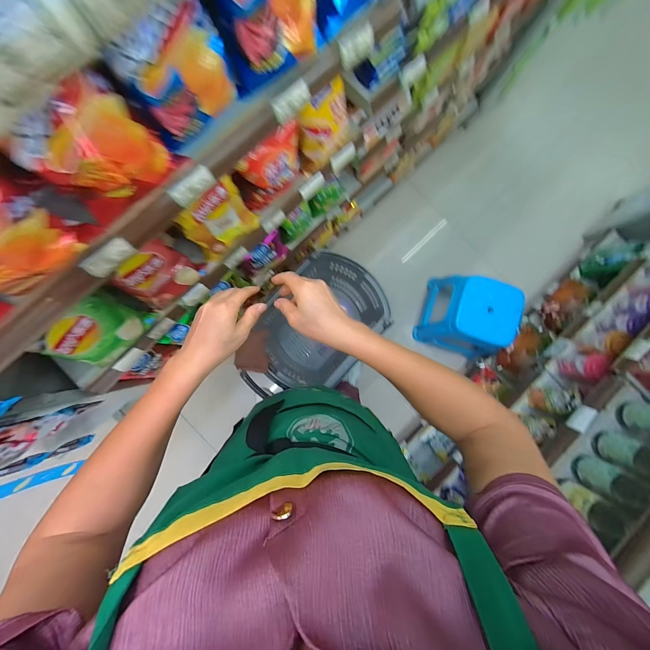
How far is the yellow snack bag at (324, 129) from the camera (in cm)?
59.9
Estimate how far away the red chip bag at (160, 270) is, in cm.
57.2
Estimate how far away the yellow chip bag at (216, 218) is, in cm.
58.4
